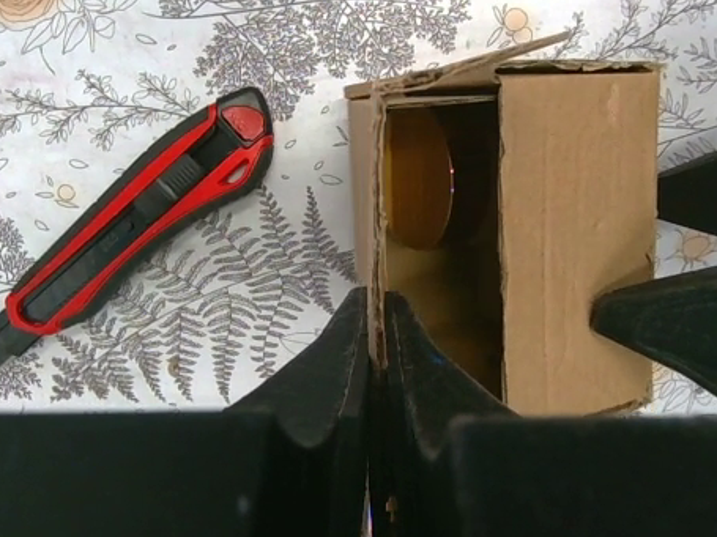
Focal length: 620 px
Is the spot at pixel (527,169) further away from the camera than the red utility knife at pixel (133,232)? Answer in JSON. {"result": false}
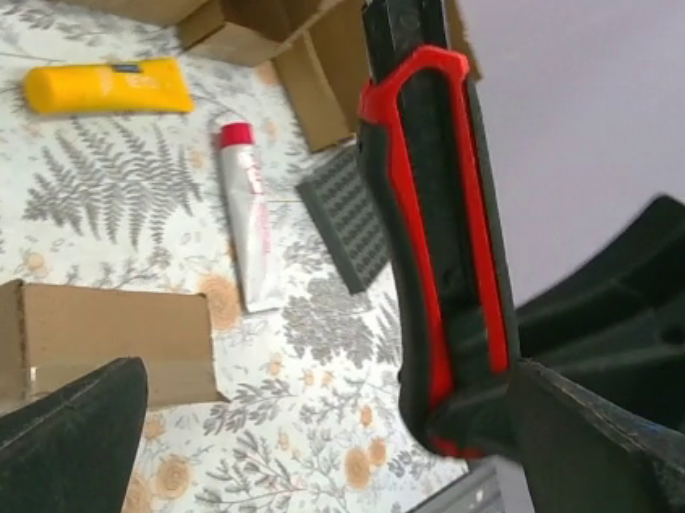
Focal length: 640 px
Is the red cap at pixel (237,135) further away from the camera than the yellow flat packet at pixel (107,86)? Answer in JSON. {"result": true}
